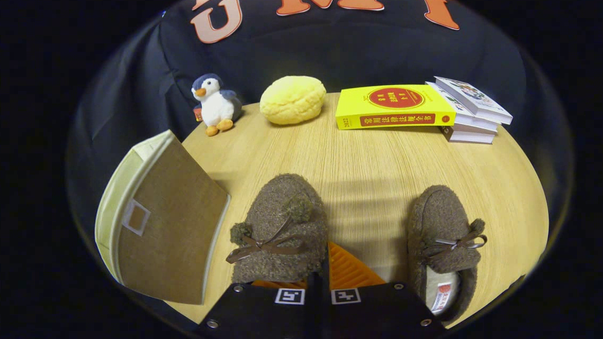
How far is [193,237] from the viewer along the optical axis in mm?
190

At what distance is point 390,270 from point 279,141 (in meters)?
0.35

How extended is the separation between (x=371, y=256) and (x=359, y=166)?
0.562 ft

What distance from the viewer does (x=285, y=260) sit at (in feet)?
0.33

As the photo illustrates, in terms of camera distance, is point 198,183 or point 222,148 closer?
point 198,183

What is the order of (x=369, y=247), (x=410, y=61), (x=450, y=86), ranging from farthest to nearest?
1. (x=410, y=61)
2. (x=450, y=86)
3. (x=369, y=247)

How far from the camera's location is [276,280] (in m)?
0.08

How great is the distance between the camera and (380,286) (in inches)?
2.41

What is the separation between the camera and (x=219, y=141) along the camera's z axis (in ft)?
1.53

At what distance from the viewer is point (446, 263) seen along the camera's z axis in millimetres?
87

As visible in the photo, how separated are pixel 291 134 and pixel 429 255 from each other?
14.65 inches

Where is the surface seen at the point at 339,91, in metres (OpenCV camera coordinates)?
(0.133, -0.339, 0.581)

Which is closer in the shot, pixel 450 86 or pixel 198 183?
pixel 198 183

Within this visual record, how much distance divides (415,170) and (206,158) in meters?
0.49

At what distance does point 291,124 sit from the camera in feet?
1.41

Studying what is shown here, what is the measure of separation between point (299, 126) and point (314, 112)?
0.05 m

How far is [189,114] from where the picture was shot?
2.623 feet

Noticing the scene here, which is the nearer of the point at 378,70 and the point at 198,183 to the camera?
the point at 198,183

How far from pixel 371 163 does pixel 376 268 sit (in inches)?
7.72

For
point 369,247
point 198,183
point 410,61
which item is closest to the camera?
point 369,247

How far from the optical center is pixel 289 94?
35.3 cm

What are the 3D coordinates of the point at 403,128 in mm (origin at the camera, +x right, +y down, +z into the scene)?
(222, -106, 326)

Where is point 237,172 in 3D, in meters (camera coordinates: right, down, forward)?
(-0.134, 0.007, 0.349)
